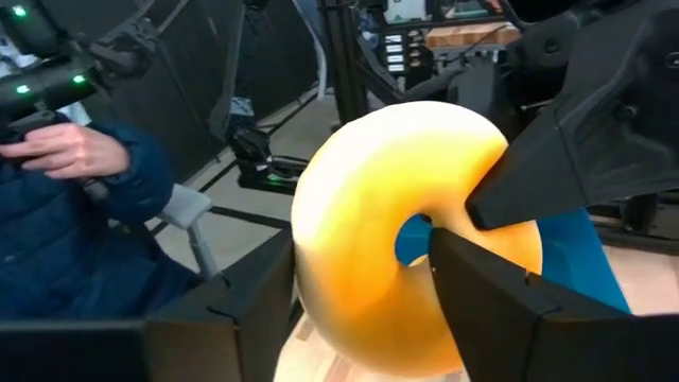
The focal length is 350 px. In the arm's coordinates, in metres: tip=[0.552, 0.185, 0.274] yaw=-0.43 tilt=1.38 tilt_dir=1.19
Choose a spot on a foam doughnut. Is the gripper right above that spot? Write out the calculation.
Foam doughnut: at (399, 166)
Going straight down, the gripper lands at: (371, 248)
Error right in the picture ~ 0.012 m
Error up in the picture ~ -0.004 m
Picture right, in the arm's axes = (cos(yaw), sin(yaw)) = (cos(-0.43), sin(-0.43)) = (0.909, -0.417)
Picture up, in the arm's axes = (-sin(yaw), cos(yaw)) = (0.417, 0.909)
Move = error right * picture right + error up * picture up = 0.012 * (0.909, -0.417) + (-0.004) * (0.417, 0.909) = (0.009, -0.009) m
New position = tip + move = (0.552, 0.185) + (0.009, -0.009) = (0.561, 0.176) m
Distance to move = sqrt(0.009**2 + (-0.009)**2) = 0.013 m
Lined up (within 0.02 m)? 0.013 < 0.02, so yes
